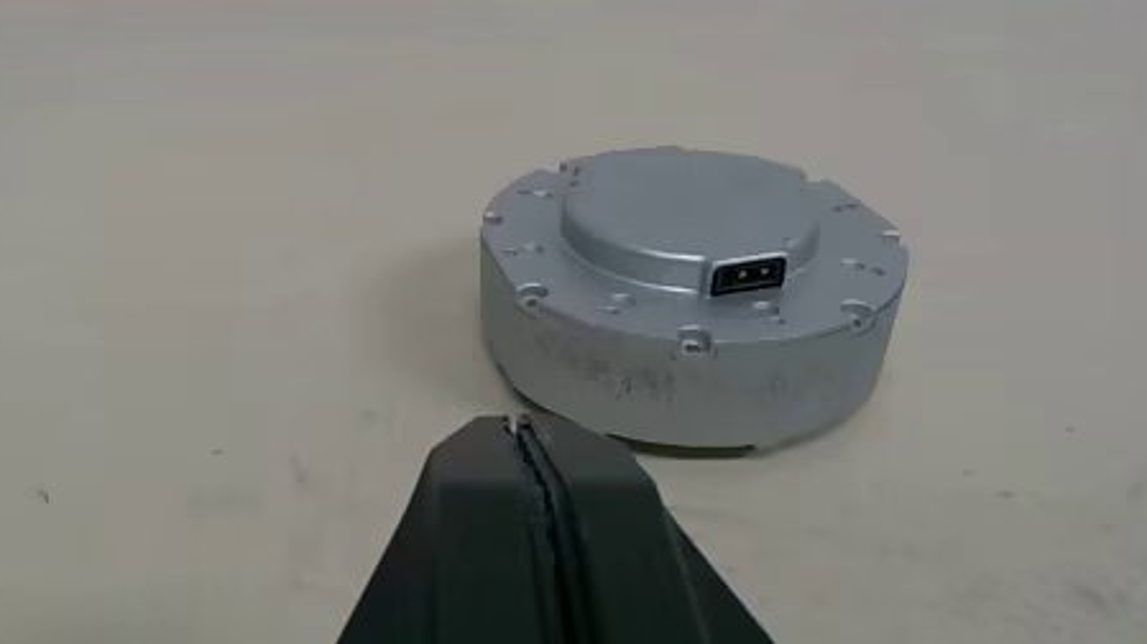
housing in view	Y
